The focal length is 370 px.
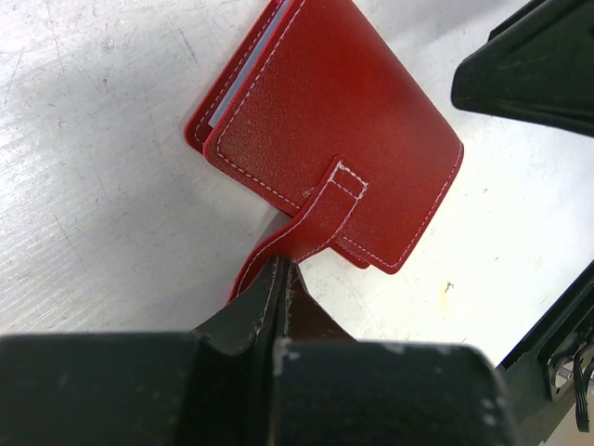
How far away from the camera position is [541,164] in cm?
23.5

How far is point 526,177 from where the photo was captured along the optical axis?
0.755 feet

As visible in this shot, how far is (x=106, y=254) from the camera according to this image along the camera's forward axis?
11.9 cm

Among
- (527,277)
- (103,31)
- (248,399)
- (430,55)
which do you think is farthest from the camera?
(527,277)

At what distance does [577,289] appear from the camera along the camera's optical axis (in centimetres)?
31.6

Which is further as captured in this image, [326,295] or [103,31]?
[326,295]

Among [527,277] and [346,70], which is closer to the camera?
[346,70]

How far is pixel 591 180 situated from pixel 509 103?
9.61 inches

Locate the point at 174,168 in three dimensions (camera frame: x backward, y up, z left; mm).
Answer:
(-123, 20, 41)

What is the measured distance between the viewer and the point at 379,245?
154 millimetres

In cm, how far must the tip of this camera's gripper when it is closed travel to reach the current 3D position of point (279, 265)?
1.5

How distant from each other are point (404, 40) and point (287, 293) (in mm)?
123

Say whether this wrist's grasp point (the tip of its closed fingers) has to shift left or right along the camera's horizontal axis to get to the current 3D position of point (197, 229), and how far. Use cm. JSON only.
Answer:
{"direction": "left", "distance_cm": 3.1}

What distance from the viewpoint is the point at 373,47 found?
0.132 m

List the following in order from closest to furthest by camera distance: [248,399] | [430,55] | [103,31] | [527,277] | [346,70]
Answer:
1. [248,399]
2. [103,31]
3. [346,70]
4. [430,55]
5. [527,277]

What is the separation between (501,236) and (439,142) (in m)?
0.110

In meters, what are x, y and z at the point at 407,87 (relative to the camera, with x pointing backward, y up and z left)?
(-0.144, 0.055, -0.045)

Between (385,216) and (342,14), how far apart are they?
0.077 m

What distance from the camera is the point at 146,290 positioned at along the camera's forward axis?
12.9 centimetres

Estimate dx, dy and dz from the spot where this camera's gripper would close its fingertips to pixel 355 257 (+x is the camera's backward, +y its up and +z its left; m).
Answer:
(-0.017, 0.003, -0.033)

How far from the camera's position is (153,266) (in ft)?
0.420

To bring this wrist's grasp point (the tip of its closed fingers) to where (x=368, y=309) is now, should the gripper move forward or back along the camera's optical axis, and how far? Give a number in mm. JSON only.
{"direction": "forward", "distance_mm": 39}

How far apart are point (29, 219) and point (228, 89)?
73mm

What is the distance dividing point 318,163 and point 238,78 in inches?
1.54

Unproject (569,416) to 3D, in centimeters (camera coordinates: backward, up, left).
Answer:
(-37.6, -19.7, -28.5)

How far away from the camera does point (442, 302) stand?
21.8 centimetres

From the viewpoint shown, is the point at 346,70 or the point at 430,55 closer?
the point at 346,70
